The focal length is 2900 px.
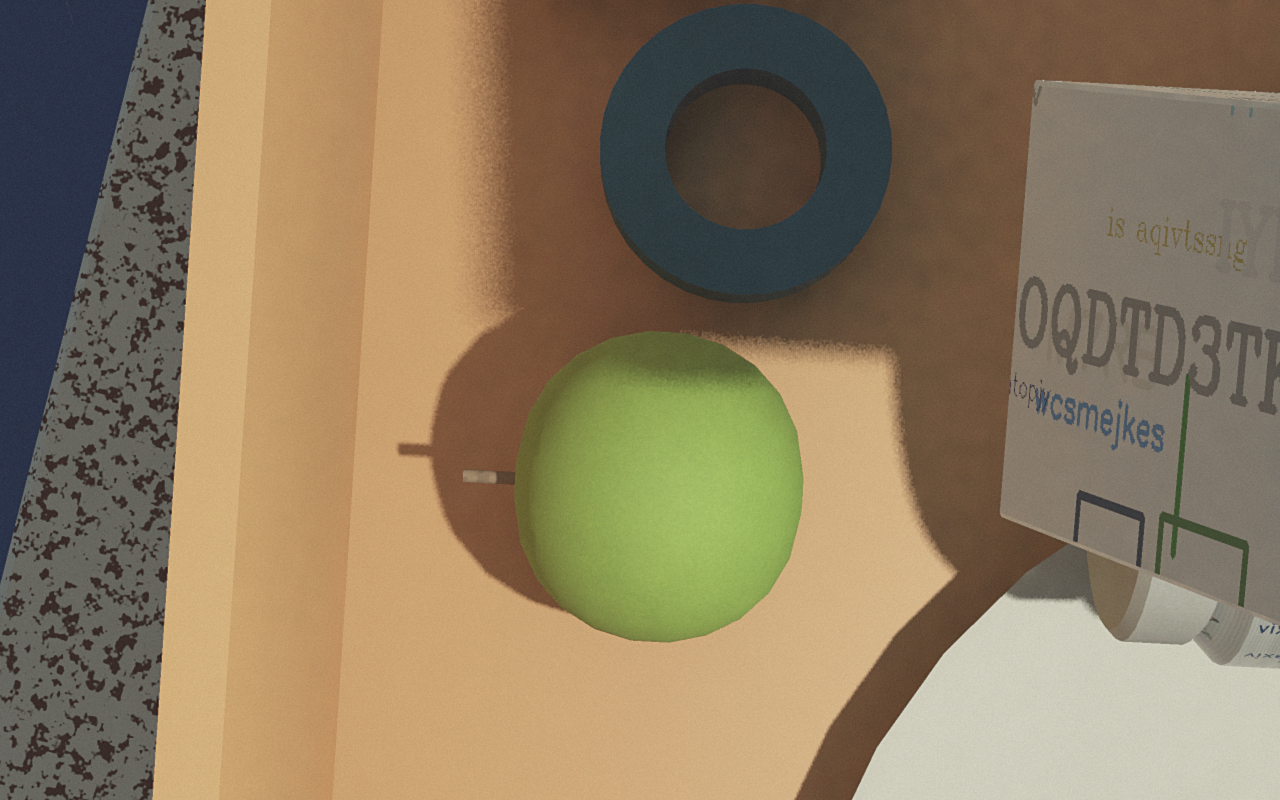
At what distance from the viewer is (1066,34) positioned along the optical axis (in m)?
0.594

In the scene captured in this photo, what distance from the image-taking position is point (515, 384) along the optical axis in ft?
1.934

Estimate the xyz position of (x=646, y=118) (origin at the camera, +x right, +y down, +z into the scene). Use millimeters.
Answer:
(1, -56, 573)

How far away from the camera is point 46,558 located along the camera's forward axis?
590 millimetres

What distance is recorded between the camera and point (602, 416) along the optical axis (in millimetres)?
534

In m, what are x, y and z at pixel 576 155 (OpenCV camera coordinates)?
(-0.013, -0.050, 0.592)

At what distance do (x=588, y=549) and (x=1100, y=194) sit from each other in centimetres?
16.5

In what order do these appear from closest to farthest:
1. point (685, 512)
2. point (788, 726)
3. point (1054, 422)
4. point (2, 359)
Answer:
point (1054, 422), point (685, 512), point (788, 726), point (2, 359)

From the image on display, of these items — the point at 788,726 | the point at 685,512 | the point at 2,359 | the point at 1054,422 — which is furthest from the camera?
the point at 2,359

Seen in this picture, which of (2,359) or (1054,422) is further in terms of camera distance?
(2,359)

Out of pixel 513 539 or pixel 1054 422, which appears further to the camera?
pixel 513 539

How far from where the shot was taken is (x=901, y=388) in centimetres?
59.0

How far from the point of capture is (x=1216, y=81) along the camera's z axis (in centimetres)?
59.3

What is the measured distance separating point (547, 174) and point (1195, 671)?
0.164 m

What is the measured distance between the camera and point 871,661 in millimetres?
586

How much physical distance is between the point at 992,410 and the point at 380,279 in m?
0.127

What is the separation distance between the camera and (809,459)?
1.931 ft

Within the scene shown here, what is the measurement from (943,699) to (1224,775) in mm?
62

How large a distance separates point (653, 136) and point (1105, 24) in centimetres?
9.8

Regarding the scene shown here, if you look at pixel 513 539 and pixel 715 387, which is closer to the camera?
pixel 715 387

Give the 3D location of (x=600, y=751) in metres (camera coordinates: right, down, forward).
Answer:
(-0.008, 0.071, 0.585)

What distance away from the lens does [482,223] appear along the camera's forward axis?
0.591m

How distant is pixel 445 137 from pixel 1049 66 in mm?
124
